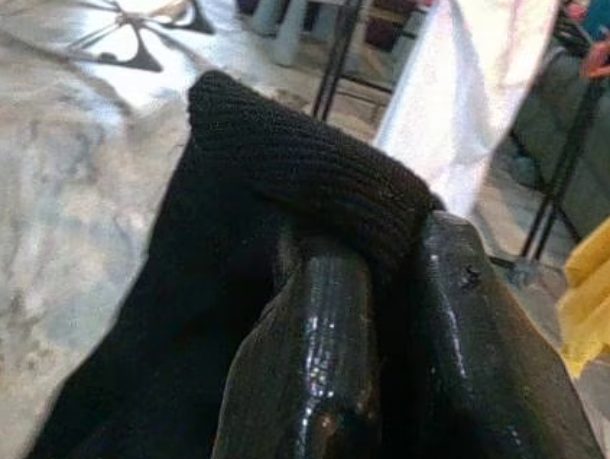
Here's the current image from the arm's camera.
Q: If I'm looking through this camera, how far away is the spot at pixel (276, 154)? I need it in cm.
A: Maybe 8.5 cm.
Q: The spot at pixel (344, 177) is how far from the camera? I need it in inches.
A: Looks like 3.2 in.
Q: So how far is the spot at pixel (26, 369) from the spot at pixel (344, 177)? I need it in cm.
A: Estimated: 97.6 cm.
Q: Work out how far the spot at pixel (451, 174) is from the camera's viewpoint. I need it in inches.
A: 32.2 in, roughly.
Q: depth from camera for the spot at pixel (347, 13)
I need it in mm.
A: 1238 mm from the camera.
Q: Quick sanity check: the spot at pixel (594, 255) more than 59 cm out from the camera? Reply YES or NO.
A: YES.
